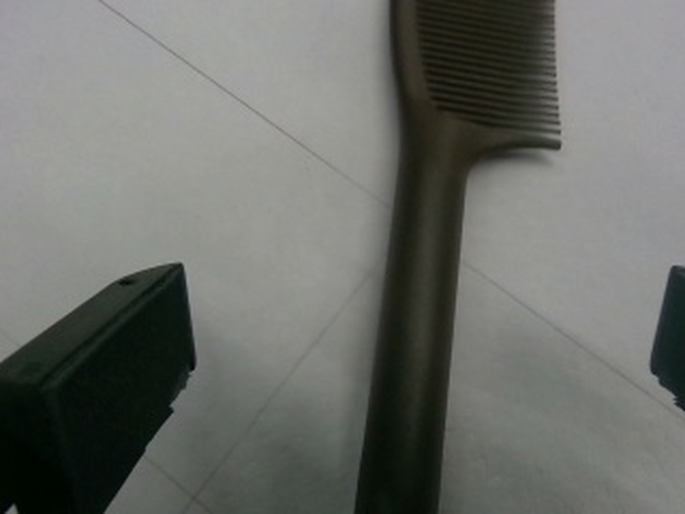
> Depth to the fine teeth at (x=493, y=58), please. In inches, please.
5.2 inches
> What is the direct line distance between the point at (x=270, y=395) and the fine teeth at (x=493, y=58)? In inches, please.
4.5 inches
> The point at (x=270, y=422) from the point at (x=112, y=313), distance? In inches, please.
2.6 inches
